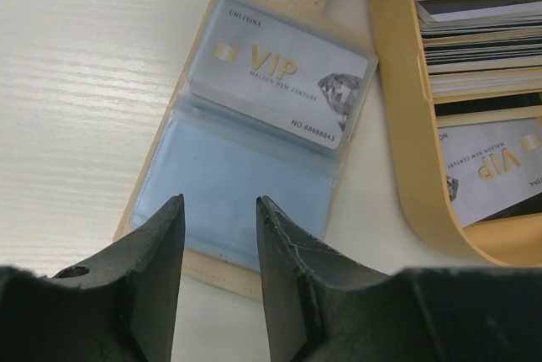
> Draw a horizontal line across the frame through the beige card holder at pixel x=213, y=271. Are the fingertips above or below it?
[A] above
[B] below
[A]
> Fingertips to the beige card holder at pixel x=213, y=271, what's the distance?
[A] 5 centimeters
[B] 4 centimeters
[A]
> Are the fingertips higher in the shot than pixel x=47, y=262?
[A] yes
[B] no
[A]
